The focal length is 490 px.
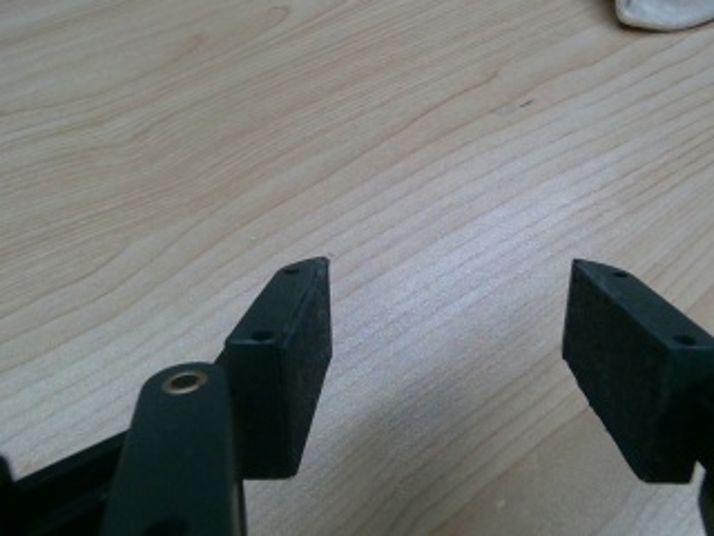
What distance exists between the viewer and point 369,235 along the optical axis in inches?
6.25

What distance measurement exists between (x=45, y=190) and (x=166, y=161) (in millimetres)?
41

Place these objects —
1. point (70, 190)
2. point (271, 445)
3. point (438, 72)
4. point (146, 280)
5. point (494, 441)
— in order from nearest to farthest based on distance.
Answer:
point (271, 445), point (494, 441), point (146, 280), point (70, 190), point (438, 72)

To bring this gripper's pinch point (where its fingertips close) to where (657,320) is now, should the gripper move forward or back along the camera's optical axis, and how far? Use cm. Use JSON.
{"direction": "back", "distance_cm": 4.1}

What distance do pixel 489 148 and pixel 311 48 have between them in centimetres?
9.4

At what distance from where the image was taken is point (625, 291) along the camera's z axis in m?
0.081

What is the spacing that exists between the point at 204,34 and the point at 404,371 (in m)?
0.180

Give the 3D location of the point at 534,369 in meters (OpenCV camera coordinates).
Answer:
(0.050, 0.028, 0.131)

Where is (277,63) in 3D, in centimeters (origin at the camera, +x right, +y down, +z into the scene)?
(-3.3, -8.7, 20.9)

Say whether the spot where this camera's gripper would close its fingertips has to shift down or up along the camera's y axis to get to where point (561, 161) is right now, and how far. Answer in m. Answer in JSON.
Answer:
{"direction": "up", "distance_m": 0.046}

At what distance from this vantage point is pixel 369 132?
184 mm

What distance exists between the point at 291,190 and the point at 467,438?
3.92 inches

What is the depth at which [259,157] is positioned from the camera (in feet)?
0.592

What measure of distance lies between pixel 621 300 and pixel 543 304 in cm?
6.4

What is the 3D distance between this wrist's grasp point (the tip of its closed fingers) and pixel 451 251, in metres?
0.045

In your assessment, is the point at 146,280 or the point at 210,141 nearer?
the point at 146,280

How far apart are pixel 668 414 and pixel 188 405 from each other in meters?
0.067

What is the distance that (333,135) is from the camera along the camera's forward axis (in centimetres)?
18.4

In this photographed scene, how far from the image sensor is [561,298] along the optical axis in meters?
0.142

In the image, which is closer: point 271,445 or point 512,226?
point 271,445

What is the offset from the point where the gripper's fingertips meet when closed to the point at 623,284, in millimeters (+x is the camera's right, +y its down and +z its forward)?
(28, -5, -29)

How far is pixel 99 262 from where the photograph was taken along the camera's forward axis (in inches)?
6.32

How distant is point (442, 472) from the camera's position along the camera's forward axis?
4.69 inches

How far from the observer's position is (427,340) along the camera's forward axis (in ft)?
0.452

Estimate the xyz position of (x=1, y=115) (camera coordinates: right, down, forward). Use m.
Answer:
(-0.137, -0.059, 0.201)

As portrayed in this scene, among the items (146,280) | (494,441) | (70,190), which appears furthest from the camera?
(70,190)

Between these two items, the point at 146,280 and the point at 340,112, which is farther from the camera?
the point at 340,112
